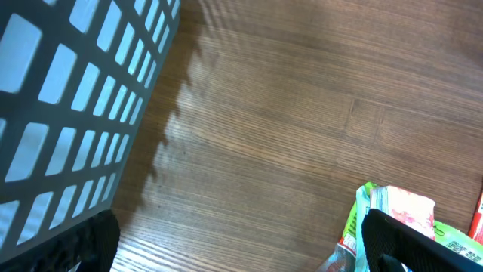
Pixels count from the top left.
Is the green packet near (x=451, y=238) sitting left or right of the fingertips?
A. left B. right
B
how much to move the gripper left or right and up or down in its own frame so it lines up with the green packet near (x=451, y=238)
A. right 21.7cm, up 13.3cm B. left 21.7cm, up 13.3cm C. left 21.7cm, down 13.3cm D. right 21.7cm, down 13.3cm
D
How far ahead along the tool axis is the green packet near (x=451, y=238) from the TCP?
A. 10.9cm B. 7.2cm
A
